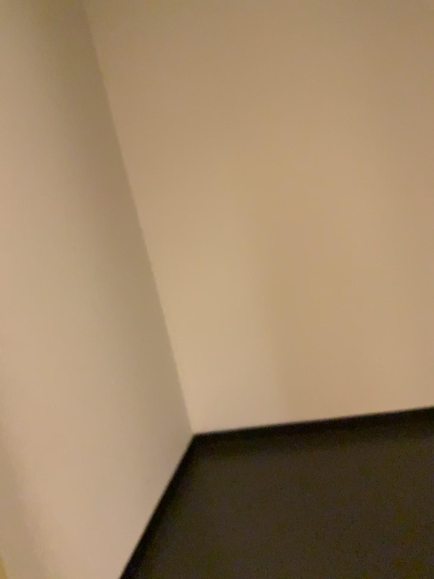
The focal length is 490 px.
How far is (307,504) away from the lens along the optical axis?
8.01 ft

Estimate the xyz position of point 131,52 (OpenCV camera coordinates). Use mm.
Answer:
(-516, -1407, 2996)

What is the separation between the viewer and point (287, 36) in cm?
281

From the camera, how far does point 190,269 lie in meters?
3.18

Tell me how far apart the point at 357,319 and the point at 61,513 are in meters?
1.98

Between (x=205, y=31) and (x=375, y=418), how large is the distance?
2.57 m

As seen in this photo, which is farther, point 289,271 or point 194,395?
point 194,395

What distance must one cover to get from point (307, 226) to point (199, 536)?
1796mm

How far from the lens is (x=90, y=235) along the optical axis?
2.53 m

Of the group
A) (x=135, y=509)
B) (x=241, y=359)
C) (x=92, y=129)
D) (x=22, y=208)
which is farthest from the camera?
(x=241, y=359)

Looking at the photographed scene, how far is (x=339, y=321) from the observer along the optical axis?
10.0 ft

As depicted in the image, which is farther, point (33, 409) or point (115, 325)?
point (115, 325)

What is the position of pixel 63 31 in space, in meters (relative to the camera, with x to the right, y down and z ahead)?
(-0.82, -1.36, 2.66)

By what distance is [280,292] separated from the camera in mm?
3088

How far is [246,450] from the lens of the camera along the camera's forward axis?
3.11 m

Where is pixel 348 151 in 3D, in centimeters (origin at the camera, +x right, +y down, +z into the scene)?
(77, -76, 286)

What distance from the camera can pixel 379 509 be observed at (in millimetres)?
2293

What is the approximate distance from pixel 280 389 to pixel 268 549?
3.77 feet

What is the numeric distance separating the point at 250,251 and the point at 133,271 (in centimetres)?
74

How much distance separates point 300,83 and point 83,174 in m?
1.34

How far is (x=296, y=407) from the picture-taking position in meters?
3.21

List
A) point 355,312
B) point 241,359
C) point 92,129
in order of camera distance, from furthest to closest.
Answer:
point 241,359, point 355,312, point 92,129

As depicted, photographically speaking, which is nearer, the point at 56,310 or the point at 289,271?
the point at 56,310
